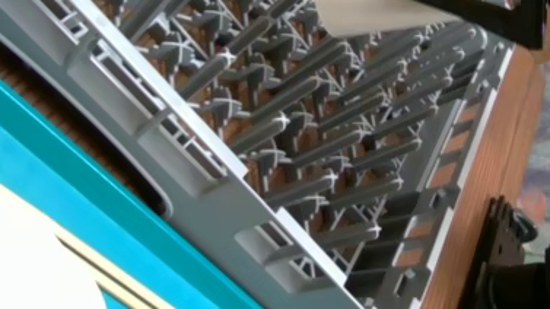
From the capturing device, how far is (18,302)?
0.276 meters

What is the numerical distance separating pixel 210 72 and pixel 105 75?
2.56 inches

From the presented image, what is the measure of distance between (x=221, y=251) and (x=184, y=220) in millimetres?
32

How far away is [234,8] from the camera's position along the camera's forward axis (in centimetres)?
44.0

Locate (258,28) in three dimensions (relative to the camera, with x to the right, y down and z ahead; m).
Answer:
(-0.012, -0.105, 0.411)

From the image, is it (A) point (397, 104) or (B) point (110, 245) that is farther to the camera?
(A) point (397, 104)

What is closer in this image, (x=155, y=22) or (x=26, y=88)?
(x=26, y=88)

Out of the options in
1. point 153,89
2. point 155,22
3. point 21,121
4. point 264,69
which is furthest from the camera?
point 264,69

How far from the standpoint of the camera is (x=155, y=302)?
12.56 inches

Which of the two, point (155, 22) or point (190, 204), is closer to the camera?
point (190, 204)

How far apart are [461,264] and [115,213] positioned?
40.0 cm

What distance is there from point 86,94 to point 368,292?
248mm

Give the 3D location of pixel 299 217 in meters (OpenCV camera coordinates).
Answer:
(0.022, 0.054, 0.402)

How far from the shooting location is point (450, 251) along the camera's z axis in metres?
0.531

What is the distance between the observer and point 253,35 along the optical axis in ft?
1.354

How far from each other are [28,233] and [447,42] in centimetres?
51.2

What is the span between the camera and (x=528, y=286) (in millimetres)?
462

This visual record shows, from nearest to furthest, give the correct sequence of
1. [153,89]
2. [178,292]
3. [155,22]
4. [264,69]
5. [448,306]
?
[153,89] → [178,292] → [155,22] → [264,69] → [448,306]

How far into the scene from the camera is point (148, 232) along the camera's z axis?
32.8 centimetres

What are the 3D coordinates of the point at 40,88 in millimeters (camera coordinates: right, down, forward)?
(-146, -41, 323)

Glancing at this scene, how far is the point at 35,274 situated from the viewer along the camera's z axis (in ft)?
0.933

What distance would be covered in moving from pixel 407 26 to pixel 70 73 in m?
0.193

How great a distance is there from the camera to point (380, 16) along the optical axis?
266mm
